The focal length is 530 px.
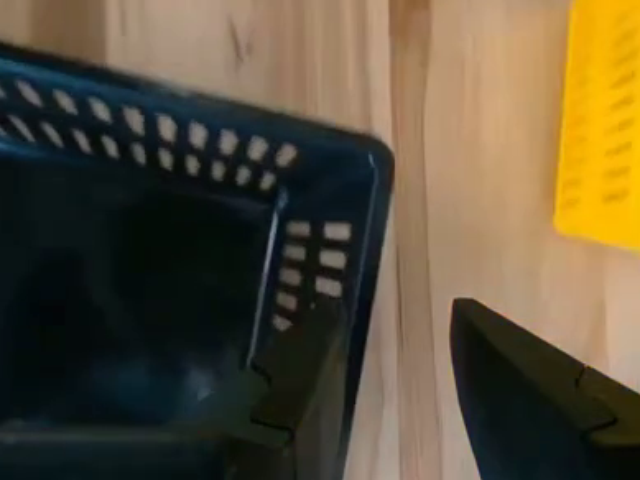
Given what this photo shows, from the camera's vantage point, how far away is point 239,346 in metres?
0.16

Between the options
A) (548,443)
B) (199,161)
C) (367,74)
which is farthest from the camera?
(367,74)

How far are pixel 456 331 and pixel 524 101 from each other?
0.407ft

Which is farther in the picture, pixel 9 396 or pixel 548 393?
pixel 9 396

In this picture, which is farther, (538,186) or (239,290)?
(538,186)

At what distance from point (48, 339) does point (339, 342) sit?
10.3cm

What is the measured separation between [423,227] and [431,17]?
7.2 centimetres

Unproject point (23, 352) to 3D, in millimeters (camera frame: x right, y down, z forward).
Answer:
(-80, 31, 150)

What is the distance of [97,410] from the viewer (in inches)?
6.11

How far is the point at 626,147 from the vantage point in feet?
0.49

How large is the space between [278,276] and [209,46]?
7.2cm

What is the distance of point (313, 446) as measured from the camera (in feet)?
0.22

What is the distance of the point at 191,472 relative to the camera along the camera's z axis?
0.04m

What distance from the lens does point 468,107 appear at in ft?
0.60

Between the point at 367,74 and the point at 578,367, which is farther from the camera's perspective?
the point at 367,74

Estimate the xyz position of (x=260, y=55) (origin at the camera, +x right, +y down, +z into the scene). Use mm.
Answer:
(-18, -57, 165)

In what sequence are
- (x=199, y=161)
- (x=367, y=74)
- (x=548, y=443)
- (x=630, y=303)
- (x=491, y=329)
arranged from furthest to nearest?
(x=630, y=303)
(x=367, y=74)
(x=199, y=161)
(x=491, y=329)
(x=548, y=443)

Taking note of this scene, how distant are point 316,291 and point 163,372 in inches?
2.15

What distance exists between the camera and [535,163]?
191 millimetres

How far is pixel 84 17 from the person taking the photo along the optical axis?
6.00 inches

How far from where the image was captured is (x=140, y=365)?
15.7cm

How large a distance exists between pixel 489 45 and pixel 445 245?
7.4 cm

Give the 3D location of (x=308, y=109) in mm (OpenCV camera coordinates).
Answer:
(-3, -41, 169)
